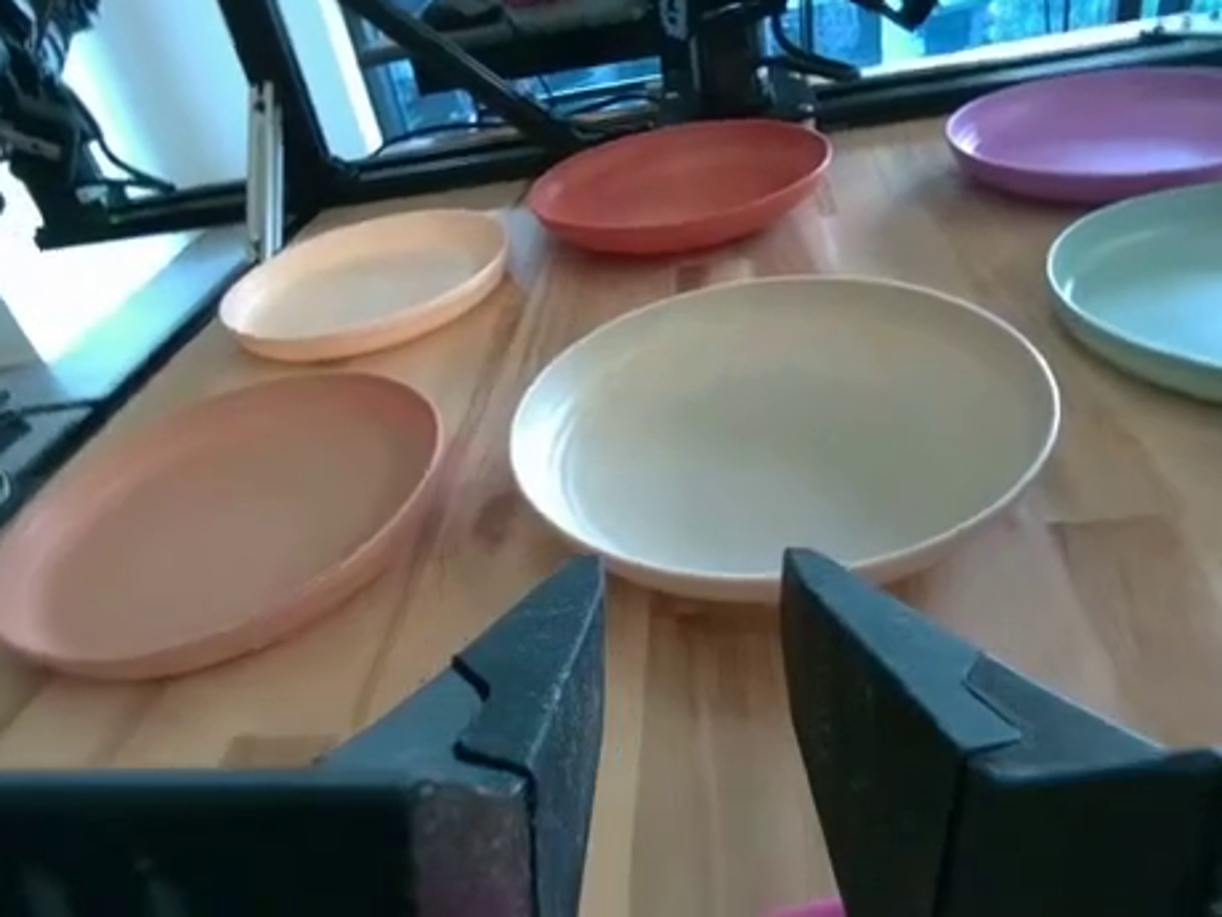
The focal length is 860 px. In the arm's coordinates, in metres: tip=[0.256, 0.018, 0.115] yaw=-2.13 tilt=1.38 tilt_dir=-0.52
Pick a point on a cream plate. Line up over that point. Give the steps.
Cream plate: at (816, 413)
Spot straight below the gripper: below the image
Gap right in the image ≈ 0.053 m
Gap up in the image ≈ 0.232 m
Image right, in the arm's axes = (cos(yaw), sin(yaw)) = (cos(-2.13), sin(-2.13)) = (-0.531, -0.848)
Image up, in the arm's axes = (-sin(yaw), cos(yaw)) = (0.848, -0.531)
Move = gap right × image right + gap up × image up = 0.053 × (-0.531, -0.848) + 0.232 × (0.848, -0.531) = (0.169, -0.168) m
Goal = tip + move = (0.256, 0.018) + (0.169, -0.168) = (0.425, -0.150) m
Distance to move = √(0.169² + (-0.168)²) = 0.238 m
Lined up already (within 0.02 m)? 0.238 ≥ 0.02, so no
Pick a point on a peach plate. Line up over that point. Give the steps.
Peach plate: at (227, 522)
Spot straight below the gripper: below the image
Gap right in the image ≈ -0.204 m
Gap up in the image ≈ 0.213 m
Image right, in the arm's axes = (cos(yaw), sin(yaw)) = (cos(-2.13), sin(-2.13)) = (-0.531, -0.848)
Image up, in the arm's axes = (-sin(yaw), cos(yaw)) = (0.848, -0.531)
Move = gap right × image right + gap up × image up = -0.204 × (-0.531, -0.848) + 0.213 × (0.848, -0.531) = (0.289, 0.060) m
Goal = tip + move = (0.256, 0.018) + (0.289, 0.060) = (0.545, 0.078) m
Distance to move = √(0.289² + 0.060²) = 0.295 m
Lined up already (within 0.02 m)? 0.295 ≥ 0.02, so no
